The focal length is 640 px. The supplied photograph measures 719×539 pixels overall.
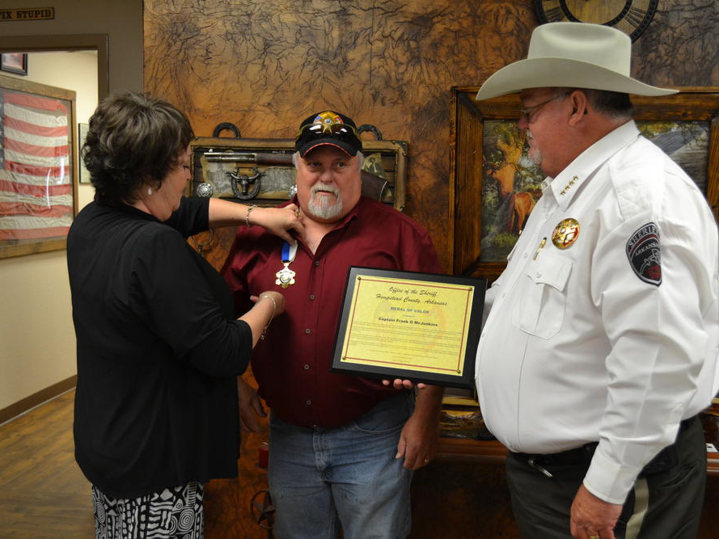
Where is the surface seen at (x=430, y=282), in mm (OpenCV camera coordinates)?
(208, 38, 1875)

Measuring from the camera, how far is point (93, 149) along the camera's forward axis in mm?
1550

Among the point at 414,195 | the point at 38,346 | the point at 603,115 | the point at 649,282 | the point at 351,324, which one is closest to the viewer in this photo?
the point at 649,282

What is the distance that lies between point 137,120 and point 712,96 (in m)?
2.11

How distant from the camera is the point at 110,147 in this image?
152 cm

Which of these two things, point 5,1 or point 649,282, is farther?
point 5,1

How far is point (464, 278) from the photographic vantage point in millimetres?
1866

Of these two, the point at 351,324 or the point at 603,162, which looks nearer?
the point at 603,162

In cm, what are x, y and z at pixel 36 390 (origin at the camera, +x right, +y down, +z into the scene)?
(-260, 98, 513)

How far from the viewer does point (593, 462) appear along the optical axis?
138 centimetres

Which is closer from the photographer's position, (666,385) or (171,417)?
(666,385)

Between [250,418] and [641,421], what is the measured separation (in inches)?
53.6

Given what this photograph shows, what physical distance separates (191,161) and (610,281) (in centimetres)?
187

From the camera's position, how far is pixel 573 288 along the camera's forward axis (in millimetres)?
1436

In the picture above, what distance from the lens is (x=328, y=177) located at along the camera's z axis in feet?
6.66

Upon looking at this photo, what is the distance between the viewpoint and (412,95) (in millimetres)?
2605

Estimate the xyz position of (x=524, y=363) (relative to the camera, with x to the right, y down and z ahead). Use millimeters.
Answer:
(389, 221, 1513)

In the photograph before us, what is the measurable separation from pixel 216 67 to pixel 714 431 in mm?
2423

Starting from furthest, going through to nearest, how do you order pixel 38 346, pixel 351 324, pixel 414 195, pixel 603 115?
pixel 38 346
pixel 414 195
pixel 351 324
pixel 603 115

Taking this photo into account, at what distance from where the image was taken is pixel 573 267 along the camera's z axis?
144 cm

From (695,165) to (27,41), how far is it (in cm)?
289

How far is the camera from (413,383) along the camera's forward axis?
1.84 m

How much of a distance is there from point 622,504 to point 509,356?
0.40 meters
